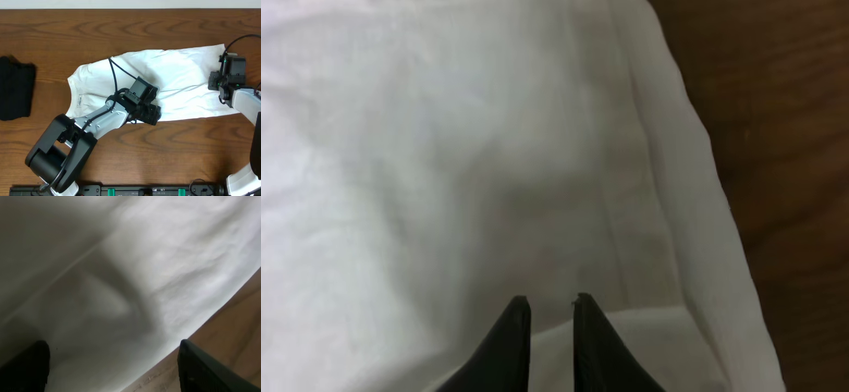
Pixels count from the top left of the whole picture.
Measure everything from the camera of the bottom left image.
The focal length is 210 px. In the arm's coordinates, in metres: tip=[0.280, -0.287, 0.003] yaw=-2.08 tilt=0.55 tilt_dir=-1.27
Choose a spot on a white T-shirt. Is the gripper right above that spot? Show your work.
White T-shirt: at (126, 239)
Spot straight below the gripper: (96, 341)
Gap right in the image ≈ 0.015 m
Gap up in the image ≈ 0.053 m
Image right, in the arm's axes = (cos(yaw), sin(yaw)) = (cos(-2.08), sin(-2.08)) = (-0.487, -0.873)
Image up, in the arm's axes = (-sin(yaw), cos(yaw)) = (0.873, -0.487)
Move = gap right × image right + gap up × image up = 0.015 × (-0.487, -0.873) + 0.053 × (0.873, -0.487) = (0.039, -0.039) m
New position = tip + move = (0.280, -0.287) + (0.039, -0.039) = (0.319, -0.326) m
Length of the move = √(0.039² + (-0.039)²) = 0.055 m
Lined up (within 0.02 m)? 0.055 ≥ 0.02, so no
